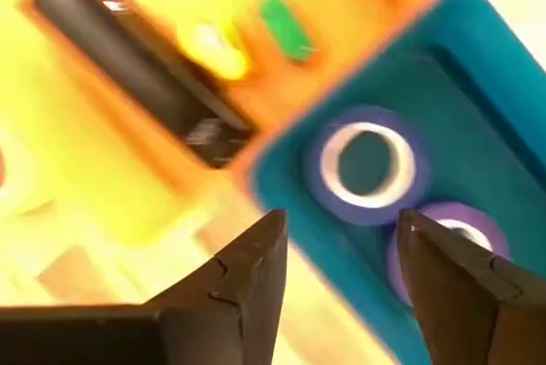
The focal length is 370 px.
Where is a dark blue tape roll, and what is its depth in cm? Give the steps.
Pixel: (367, 216)
Opposite edges: (327, 209), (408, 127)
Size in pixels = sqrt((408 - 327)**2 + (209 - 127)**2) = 115 px
Physical size ~ 6.4 cm
Distance = focal length * physical size / size in pixels = 370 * 6.4 / 115 = 20.6 cm
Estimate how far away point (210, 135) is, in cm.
17.8
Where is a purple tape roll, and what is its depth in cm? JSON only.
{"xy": [454, 214], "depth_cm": 20.0}
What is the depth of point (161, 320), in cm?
3.6
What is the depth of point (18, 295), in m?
0.224
